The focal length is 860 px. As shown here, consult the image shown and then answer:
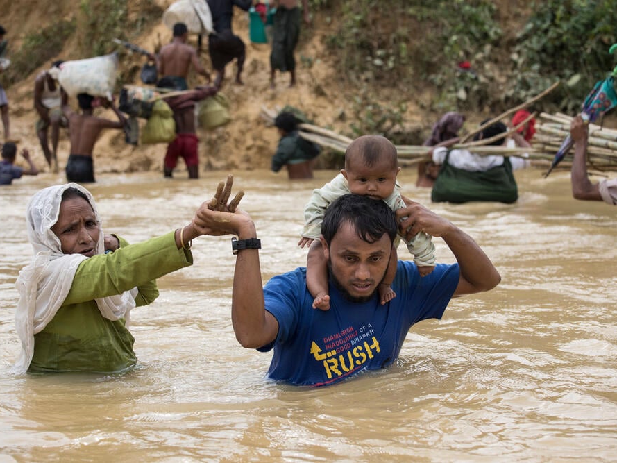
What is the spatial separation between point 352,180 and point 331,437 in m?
1.03

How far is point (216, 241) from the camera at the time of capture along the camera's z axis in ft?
21.9

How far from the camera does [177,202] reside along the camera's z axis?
900 centimetres

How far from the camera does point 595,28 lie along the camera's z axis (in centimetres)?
1308

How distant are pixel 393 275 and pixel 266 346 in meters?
0.51

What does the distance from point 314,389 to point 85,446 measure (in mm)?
845

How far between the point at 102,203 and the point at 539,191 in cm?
480

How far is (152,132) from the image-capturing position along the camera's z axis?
1089cm

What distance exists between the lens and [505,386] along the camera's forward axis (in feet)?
9.52

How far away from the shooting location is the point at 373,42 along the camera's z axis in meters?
14.2

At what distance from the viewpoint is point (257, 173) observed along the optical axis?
12.7m

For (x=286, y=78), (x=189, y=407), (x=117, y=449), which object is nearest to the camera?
(x=117, y=449)

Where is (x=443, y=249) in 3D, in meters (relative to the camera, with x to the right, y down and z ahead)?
(0.96, 0.13, 6.11)

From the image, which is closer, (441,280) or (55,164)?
(441,280)

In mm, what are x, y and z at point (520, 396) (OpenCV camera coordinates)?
(684, 532, 2764)

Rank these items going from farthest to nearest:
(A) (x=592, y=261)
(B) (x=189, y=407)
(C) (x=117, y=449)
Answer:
(A) (x=592, y=261) → (B) (x=189, y=407) → (C) (x=117, y=449)

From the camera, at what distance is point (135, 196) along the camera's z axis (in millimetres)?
9518

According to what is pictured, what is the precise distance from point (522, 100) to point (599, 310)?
10062 millimetres

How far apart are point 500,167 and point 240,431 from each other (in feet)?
20.9

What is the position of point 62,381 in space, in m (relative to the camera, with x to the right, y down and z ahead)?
(-0.90, 0.55, 3.12)

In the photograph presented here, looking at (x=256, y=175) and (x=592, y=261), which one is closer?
(x=592, y=261)

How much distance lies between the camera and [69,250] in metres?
3.08

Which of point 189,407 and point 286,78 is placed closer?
point 189,407
